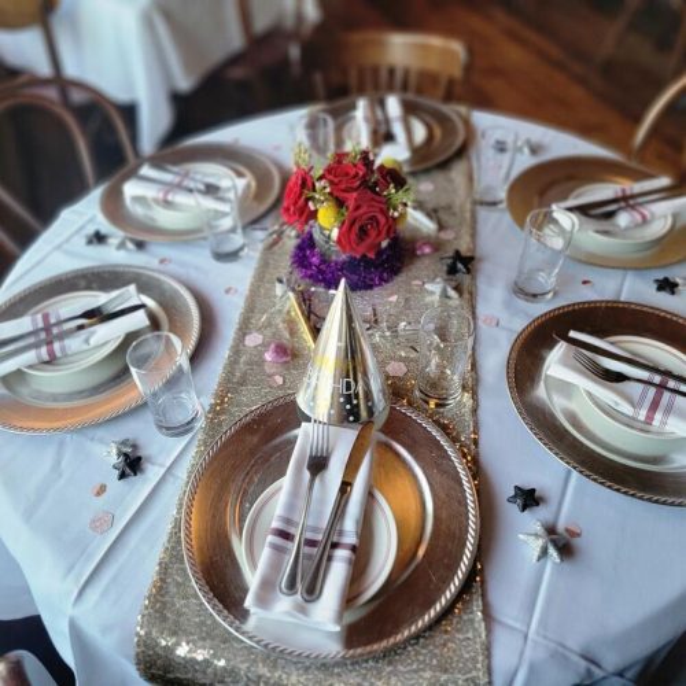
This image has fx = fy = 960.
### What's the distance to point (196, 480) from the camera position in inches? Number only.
43.7

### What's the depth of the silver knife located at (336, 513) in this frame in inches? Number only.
40.9

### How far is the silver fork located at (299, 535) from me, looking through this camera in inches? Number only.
40.2

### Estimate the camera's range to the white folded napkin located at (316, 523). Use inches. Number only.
40.8

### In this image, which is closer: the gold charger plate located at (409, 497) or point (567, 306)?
gold charger plate located at (409, 497)

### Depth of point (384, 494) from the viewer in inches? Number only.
42.8

